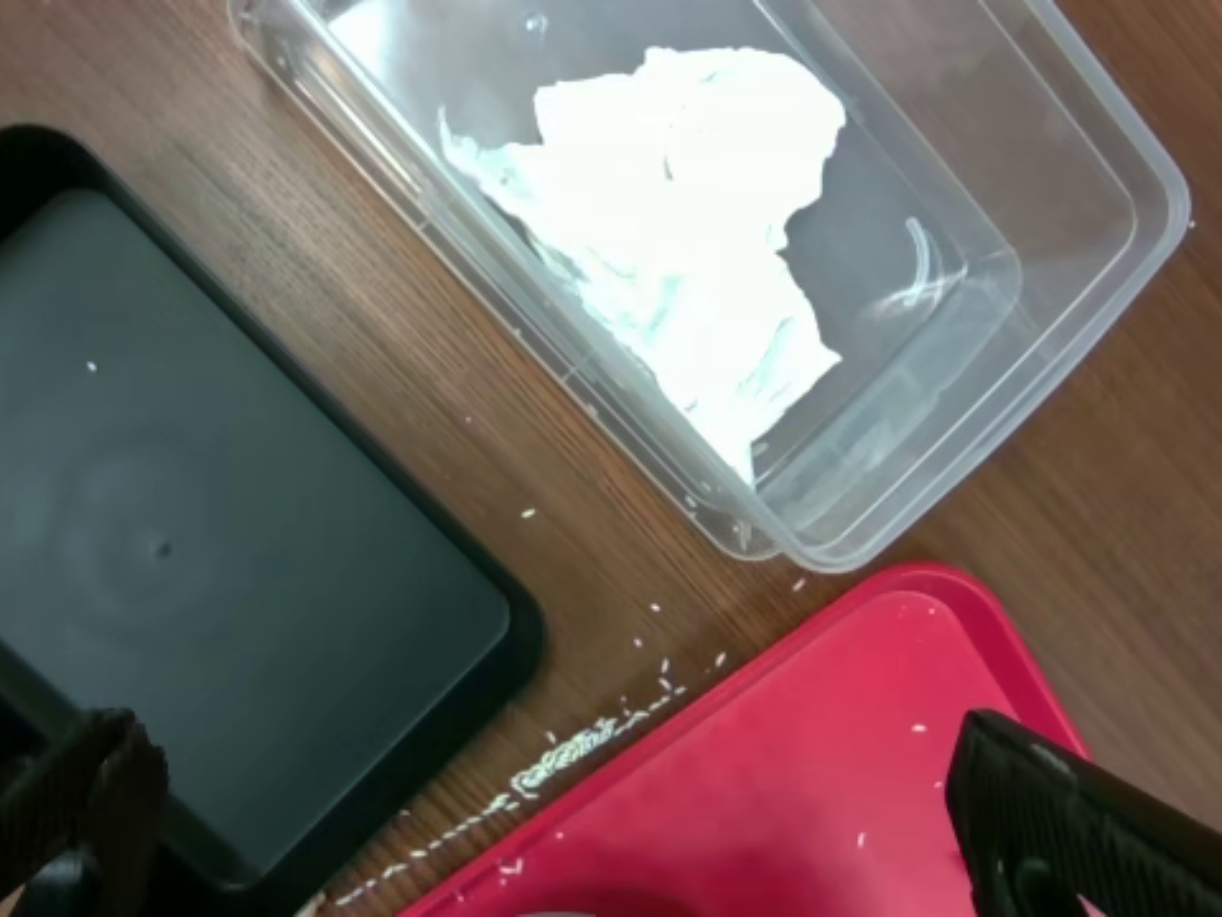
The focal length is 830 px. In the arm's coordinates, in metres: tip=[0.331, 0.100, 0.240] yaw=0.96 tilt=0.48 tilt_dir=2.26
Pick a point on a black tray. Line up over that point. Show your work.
Black tray: at (77, 513)
Going straight down, the gripper lands at: (470, 544)
Error right in the picture ~ -0.152 m
Error up in the picture ~ 0.012 m
Picture right, in the arm's axes = (cos(yaw), sin(yaw)) = (cos(0.96), sin(0.96)) = (0.574, 0.819)
Picture up, in the arm's axes = (-sin(yaw), cos(yaw)) = (-0.819, 0.574)
Move = error right * picture right + error up * picture up = -0.152 * (0.574, 0.819) + 0.012 * (-0.819, 0.574) = (-0.097, -0.118) m
New position = tip + move = (0.331, 0.100) + (-0.097, -0.118) = (0.234, -0.018) m
Distance to move = sqrt((-0.097)**2 + (-0.118)**2) = 0.153 m
Lined up before moving (within 0.02 m)? 0.153 >= 0.02, so no
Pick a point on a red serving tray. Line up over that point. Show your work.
Red serving tray: at (767, 811)
Going straight down, the gripper lands at: (470, 544)
Error right in the picture ~ 0.131 m
Error up in the picture ~ -0.119 m
Picture right, in the arm's axes = (cos(yaw), sin(yaw)) = (cos(0.96), sin(0.96)) = (0.574, 0.819)
Picture up, in the arm's axes = (-sin(yaw), cos(yaw)) = (-0.819, 0.574)
Move = error right * picture right + error up * picture up = 0.131 * (0.574, 0.819) + (-0.119) * (-0.819, 0.574) = (0.173, 0.039) m
New position = tip + move = (0.331, 0.100) + (0.173, 0.039) = (0.504, 0.139) m
Distance to move = sqrt(0.173**2 + 0.039**2) = 0.177 m
Lined up before moving (within 0.02 m)? 0.177 >= 0.02, so no
